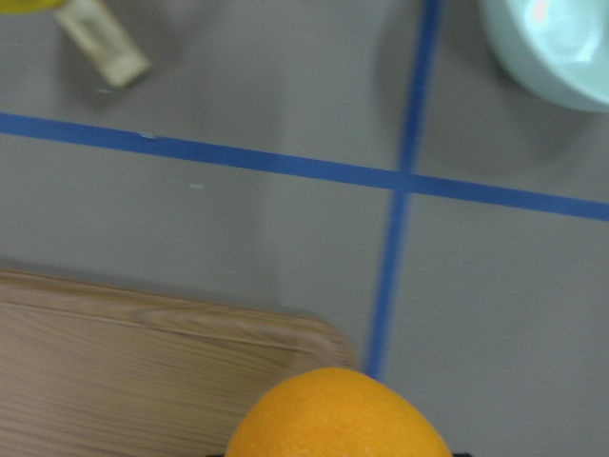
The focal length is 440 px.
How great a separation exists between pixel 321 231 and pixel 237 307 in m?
0.06

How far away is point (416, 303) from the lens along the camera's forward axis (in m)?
0.24

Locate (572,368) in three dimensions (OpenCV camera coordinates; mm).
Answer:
(153, 79, 251)

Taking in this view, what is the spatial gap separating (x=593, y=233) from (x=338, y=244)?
0.15 m

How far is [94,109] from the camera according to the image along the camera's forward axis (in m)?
0.22

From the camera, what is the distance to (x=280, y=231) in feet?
0.76

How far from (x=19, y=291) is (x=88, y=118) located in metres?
0.09

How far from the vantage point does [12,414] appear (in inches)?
8.02

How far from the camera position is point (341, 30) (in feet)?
0.77

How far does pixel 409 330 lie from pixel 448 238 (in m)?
0.06

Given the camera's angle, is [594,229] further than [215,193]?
Yes

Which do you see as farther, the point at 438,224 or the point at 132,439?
the point at 438,224

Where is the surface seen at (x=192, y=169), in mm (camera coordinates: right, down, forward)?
(-57, -31, 227)

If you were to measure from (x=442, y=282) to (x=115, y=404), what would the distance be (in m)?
0.18

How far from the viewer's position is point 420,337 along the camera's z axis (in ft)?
0.79

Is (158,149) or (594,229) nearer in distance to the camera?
(158,149)

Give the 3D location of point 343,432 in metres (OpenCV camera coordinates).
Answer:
(0.011, 0.056, 0.123)

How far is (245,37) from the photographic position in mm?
229

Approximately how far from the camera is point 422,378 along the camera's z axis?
241 mm

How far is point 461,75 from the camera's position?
242 millimetres

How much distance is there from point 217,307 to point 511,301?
161mm
